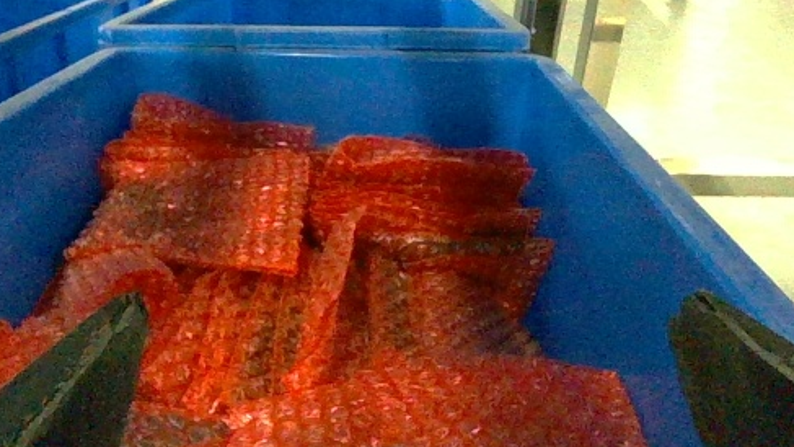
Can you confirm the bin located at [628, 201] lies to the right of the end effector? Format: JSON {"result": true}
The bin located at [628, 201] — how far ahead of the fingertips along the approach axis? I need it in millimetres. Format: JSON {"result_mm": 173}
